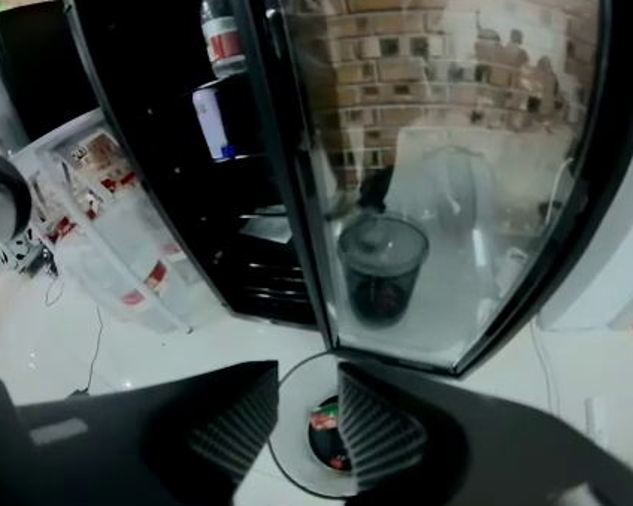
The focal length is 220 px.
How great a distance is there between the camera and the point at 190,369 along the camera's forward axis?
2.196 feet

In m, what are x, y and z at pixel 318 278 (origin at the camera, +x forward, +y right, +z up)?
(0.385, 0.004, -0.044)

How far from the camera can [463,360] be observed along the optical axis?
450mm

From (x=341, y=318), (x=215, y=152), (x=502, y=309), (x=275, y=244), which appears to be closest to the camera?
(x=502, y=309)

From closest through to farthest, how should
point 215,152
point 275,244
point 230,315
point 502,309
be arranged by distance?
1. point 502,309
2. point 215,152
3. point 275,244
4. point 230,315

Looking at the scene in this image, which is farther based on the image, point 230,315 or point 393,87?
point 230,315

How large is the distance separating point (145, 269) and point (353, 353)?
2.336ft

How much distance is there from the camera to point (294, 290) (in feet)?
2.244

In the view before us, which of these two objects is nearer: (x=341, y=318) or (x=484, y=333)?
(x=484, y=333)

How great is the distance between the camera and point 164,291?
0.732 metres

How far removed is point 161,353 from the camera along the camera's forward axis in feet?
2.377

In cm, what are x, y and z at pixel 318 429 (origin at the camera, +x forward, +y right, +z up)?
(42.0, 0.9, -38.8)

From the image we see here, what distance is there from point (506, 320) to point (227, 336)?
79.0cm

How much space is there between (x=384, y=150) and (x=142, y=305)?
95.6cm

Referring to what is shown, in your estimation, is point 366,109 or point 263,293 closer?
point 366,109

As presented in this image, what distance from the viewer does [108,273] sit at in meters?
0.523

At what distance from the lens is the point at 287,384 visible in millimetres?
589

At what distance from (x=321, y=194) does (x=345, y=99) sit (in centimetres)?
44.2

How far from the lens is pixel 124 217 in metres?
0.536

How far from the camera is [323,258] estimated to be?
1.195 ft

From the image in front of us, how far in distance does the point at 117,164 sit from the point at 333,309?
0.749m

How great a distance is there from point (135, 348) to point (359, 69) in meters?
1.283

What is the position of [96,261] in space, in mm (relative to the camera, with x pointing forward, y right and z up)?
(488, -636, -23)
